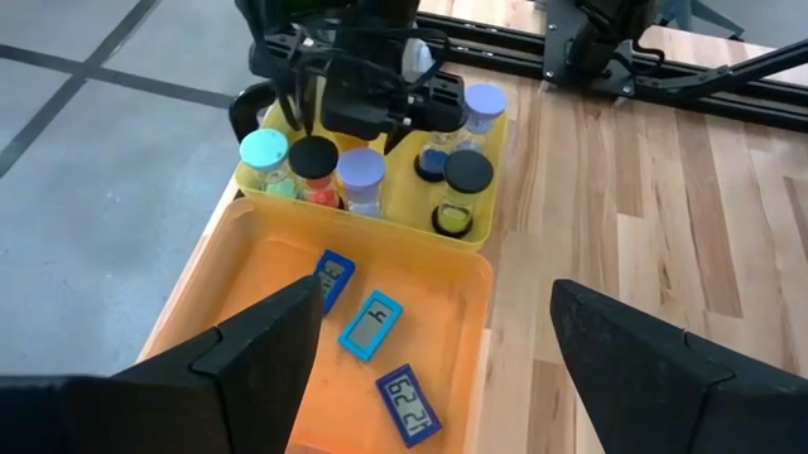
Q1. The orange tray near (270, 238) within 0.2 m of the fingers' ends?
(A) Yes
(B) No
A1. B

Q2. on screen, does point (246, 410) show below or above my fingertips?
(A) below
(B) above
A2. A

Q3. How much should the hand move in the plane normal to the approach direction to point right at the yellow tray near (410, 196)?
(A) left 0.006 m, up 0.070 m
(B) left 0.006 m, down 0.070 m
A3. B

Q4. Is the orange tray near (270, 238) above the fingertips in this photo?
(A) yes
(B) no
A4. A

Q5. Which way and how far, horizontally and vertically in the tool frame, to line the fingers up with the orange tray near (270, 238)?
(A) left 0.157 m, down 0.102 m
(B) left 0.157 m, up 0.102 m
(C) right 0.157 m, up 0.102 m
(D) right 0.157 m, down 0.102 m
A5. A

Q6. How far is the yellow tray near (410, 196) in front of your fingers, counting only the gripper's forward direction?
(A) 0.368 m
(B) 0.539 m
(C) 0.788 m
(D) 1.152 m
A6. A

